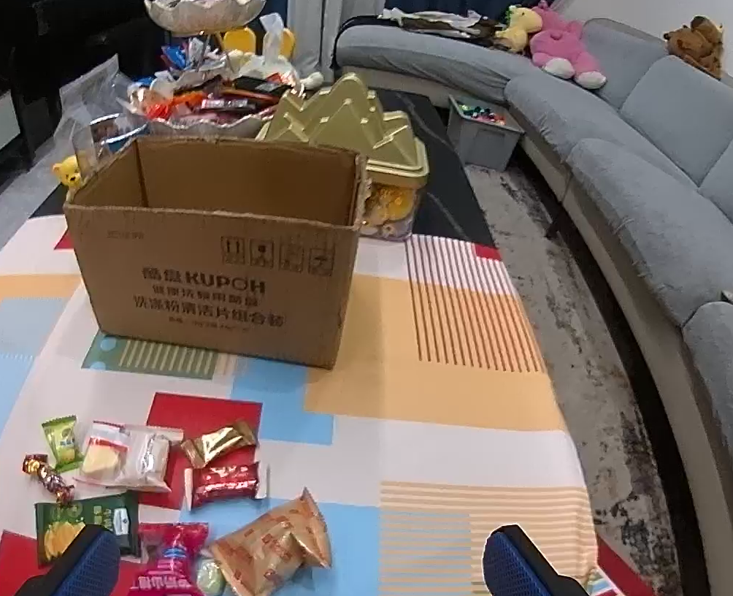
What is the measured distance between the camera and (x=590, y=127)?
128.0 cm

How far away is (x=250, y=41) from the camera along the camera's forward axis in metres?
1.242

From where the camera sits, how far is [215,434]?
0.320 meters

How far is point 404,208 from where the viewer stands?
1.765 ft

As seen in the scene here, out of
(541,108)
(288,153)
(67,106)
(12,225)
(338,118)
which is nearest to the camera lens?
(288,153)

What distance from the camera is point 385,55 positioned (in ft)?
5.729

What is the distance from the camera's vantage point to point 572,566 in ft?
0.957

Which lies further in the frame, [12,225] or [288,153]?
[12,225]

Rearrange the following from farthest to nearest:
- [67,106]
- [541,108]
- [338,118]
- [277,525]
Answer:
1. [541,108]
2. [67,106]
3. [338,118]
4. [277,525]

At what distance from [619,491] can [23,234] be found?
3.864 ft

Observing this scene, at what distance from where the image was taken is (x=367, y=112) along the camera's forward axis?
0.486 metres

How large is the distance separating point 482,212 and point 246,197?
377mm

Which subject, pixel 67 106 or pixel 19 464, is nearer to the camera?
pixel 19 464

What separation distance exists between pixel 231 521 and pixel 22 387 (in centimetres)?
24.8

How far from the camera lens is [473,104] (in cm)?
186.1

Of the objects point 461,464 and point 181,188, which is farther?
point 181,188

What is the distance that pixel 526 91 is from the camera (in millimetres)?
1586

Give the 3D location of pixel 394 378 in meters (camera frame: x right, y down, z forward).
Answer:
(0.026, 0.073, 0.406)

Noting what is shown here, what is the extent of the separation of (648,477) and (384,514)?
0.854 meters

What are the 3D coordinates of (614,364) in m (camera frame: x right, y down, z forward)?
(0.668, 0.140, 1.069)

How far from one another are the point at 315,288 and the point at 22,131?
181.2 cm

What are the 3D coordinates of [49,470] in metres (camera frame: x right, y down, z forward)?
(-0.241, 0.122, 0.262)

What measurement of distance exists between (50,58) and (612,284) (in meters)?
2.237
